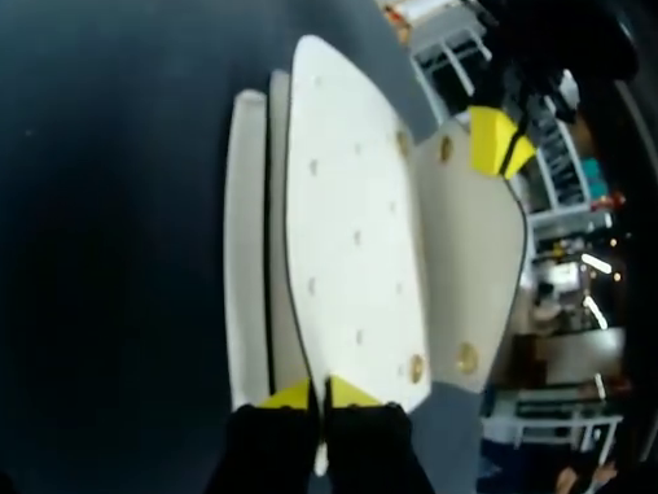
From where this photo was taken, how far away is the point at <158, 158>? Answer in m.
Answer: around 0.114 meters
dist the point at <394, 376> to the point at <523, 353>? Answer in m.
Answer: around 4.518 meters
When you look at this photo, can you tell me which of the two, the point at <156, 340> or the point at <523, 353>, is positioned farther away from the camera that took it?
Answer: the point at <523, 353>
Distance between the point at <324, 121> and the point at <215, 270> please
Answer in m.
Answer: around 0.094 meters
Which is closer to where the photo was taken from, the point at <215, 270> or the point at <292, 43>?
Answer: the point at <215, 270>
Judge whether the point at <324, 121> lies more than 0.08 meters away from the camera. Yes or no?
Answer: yes
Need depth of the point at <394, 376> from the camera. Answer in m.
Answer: around 0.150 meters
